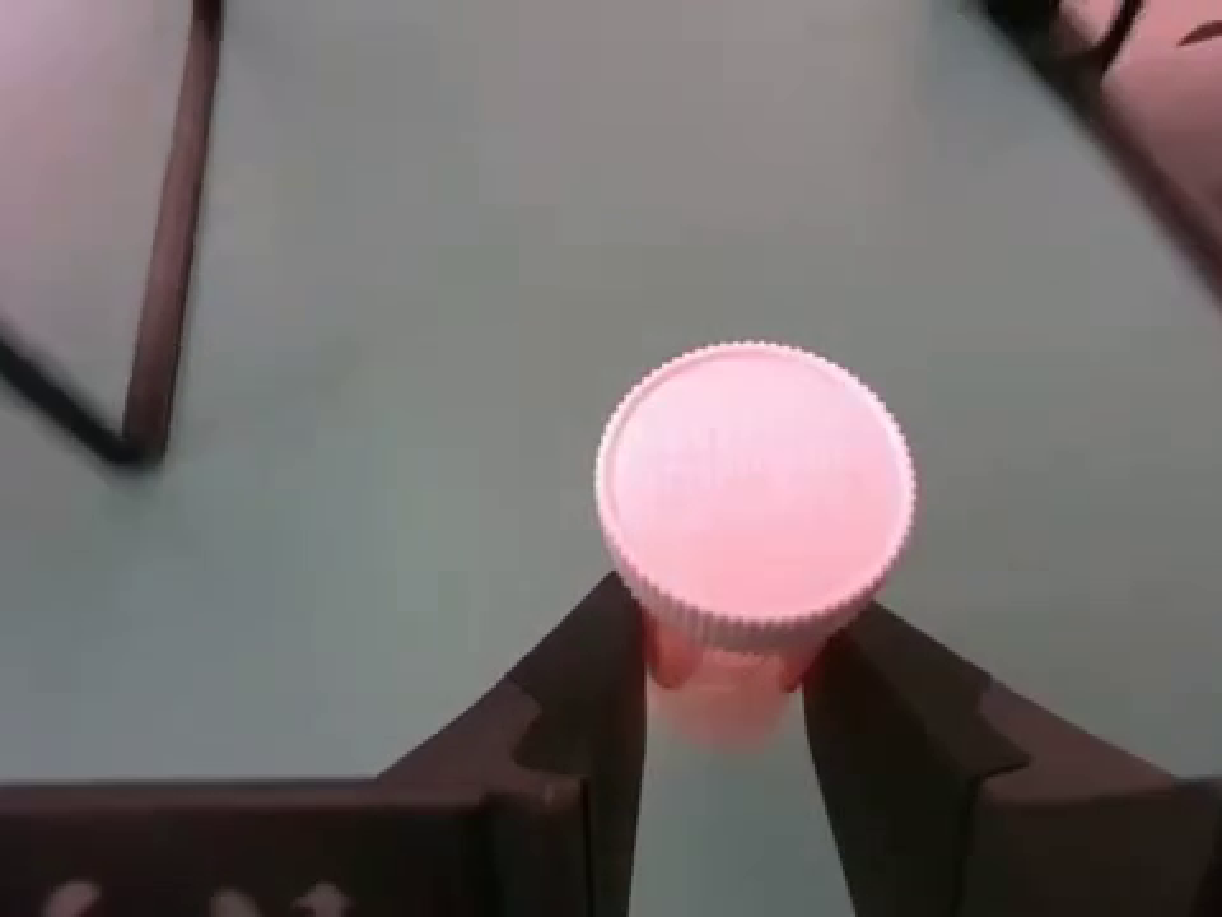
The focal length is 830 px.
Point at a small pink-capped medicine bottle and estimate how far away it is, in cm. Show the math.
Location: (757, 492)
Edges: (599, 517), (912, 517)
Size in the image = 912 - 599 = 313 px
Actual size ≈ 2.5 cm
Depth = focal length × actual size / size in the image = 830 × 2.5 / 313 = 6.6 cm
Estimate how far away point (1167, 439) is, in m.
0.16
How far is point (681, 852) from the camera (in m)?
0.13
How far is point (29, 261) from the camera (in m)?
0.22
